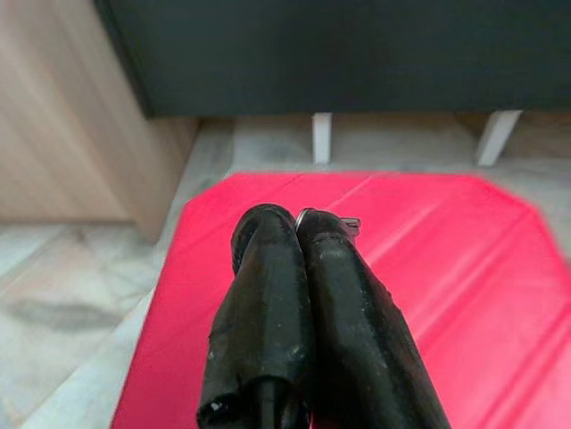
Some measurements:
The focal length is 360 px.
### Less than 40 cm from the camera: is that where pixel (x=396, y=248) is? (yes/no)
Yes.

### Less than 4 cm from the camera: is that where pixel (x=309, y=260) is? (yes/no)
No.

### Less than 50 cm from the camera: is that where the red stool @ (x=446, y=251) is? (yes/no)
Yes.

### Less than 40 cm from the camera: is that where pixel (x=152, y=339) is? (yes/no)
Yes.

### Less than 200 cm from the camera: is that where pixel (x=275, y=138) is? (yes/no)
Yes.

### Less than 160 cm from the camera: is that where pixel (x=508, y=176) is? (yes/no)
Yes.

